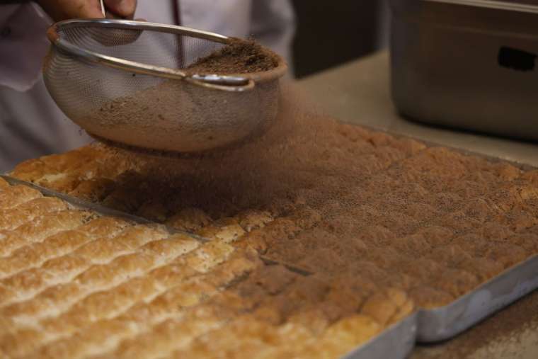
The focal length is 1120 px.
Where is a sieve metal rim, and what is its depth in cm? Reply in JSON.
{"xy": [153, 69], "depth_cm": 89.3}
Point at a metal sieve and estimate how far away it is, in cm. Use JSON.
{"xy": [153, 85], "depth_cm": 91.4}
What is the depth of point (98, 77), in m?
0.930
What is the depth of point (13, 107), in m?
1.276
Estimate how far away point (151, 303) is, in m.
0.830
